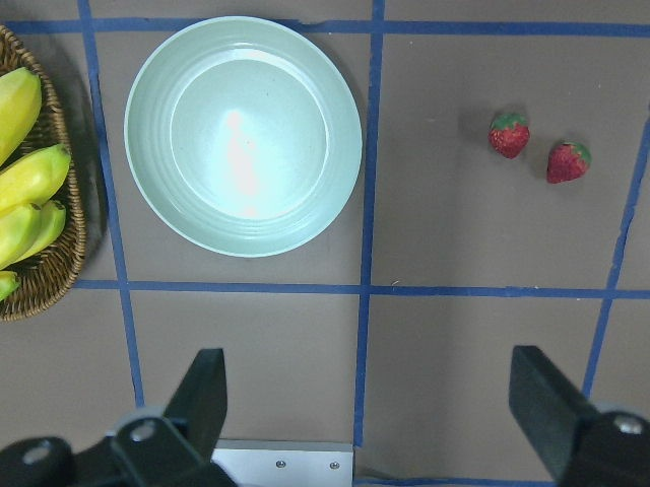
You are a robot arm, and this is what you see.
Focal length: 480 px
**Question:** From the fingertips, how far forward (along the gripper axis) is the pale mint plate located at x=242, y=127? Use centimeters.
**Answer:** 27 cm

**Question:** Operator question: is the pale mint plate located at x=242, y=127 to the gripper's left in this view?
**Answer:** yes

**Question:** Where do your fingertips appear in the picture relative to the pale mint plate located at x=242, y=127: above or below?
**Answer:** below

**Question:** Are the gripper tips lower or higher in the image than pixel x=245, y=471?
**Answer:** higher

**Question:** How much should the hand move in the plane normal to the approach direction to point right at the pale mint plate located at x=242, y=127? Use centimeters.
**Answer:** 10 cm left, then 8 cm up

